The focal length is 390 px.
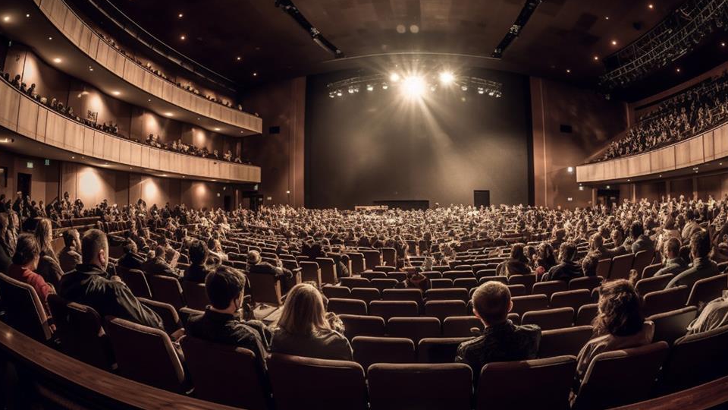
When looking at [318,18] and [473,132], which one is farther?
[473,132]

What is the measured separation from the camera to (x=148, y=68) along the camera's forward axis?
19114 millimetres

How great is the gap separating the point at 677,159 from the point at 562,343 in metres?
18.4

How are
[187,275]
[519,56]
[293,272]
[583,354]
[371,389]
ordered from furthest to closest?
[519,56], [293,272], [187,275], [583,354], [371,389]

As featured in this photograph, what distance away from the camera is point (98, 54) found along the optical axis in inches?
608

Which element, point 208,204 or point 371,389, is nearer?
point 371,389

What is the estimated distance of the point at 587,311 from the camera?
11.0 feet

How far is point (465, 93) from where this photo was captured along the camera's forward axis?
1050 inches

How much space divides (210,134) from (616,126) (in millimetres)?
27975

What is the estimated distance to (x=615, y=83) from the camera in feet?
70.6

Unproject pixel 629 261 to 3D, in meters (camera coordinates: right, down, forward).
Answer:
(4.33, 0.92, 6.06)

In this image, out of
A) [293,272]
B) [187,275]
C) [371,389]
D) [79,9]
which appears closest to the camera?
[371,389]

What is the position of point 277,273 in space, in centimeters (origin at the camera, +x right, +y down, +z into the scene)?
(-128, 102, 591)

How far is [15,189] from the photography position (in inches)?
589

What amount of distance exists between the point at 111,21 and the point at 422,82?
56.1 feet

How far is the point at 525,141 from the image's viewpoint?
2579 cm

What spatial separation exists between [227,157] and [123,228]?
1164 cm

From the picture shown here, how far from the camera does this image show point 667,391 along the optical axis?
2056 mm

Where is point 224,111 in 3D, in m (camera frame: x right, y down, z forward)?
(-8.50, -5.75, 24.52)

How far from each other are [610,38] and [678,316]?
20.5 meters

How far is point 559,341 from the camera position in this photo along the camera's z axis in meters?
2.53

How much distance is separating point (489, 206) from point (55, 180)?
22.9m

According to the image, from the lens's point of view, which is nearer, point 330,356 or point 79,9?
point 330,356
